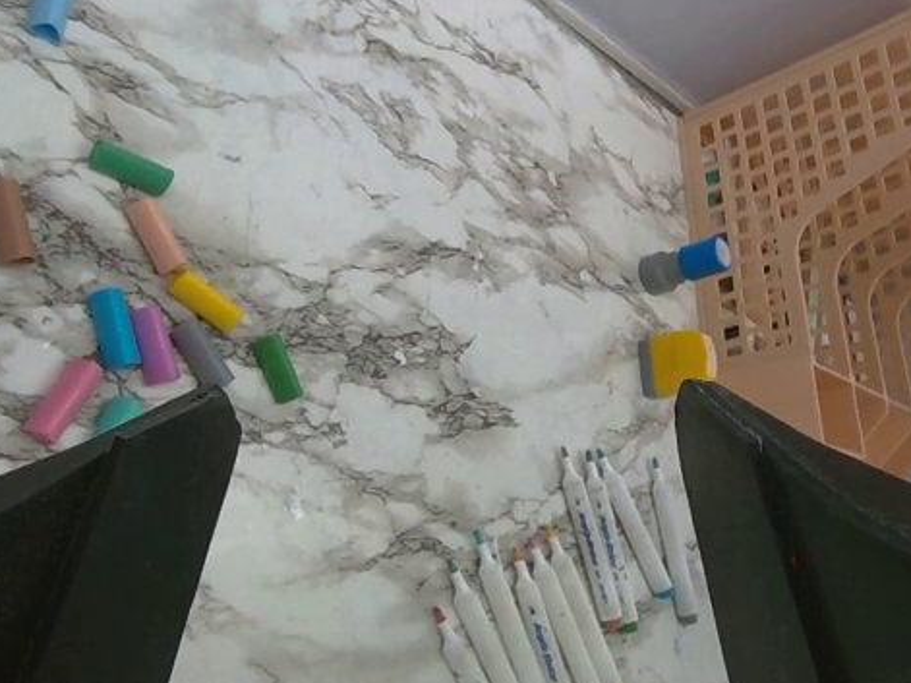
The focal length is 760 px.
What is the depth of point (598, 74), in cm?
62.4
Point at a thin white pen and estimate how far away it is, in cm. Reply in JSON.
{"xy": [662, 492], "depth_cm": 52.7}
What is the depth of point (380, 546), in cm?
35.3
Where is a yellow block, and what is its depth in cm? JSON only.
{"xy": [188, 289], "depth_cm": 30.8}
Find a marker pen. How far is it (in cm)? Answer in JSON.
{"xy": [623, 502], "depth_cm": 48.6}
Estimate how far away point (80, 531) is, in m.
0.091
